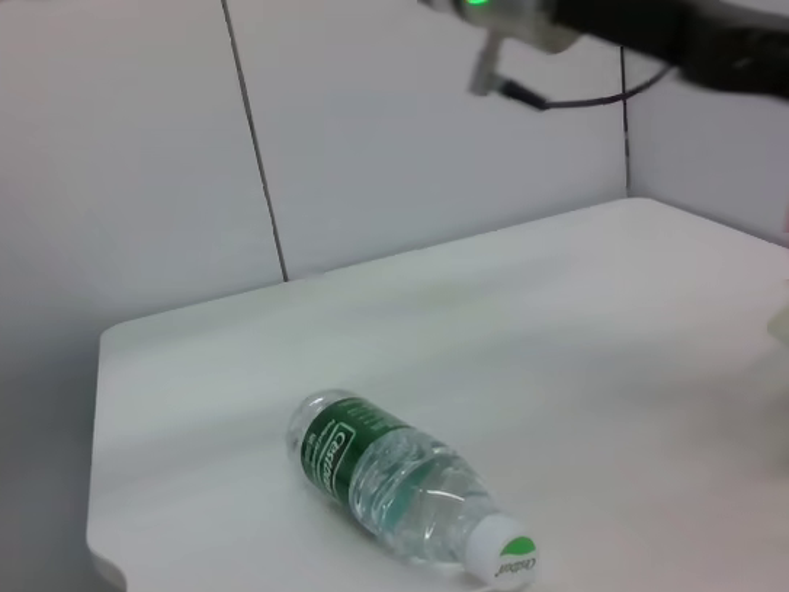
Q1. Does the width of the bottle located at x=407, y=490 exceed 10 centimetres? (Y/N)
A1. N

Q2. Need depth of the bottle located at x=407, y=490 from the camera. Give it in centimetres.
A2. 44.2 centimetres

